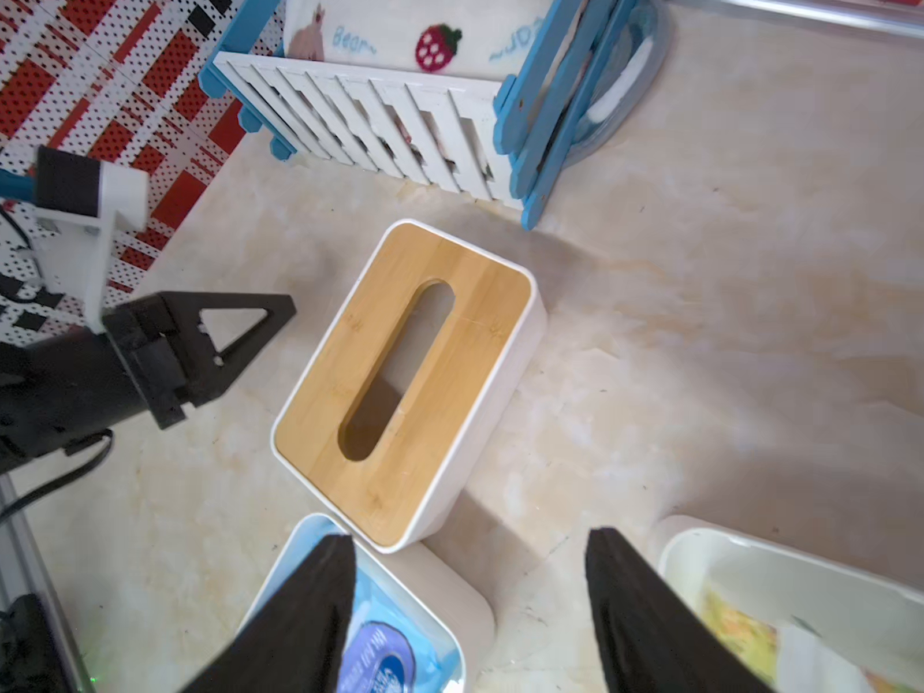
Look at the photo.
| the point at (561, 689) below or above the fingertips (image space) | Below |
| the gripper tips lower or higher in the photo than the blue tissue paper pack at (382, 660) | Higher |
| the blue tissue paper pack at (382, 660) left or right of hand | Left |
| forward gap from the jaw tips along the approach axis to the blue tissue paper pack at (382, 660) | 4.8 cm |
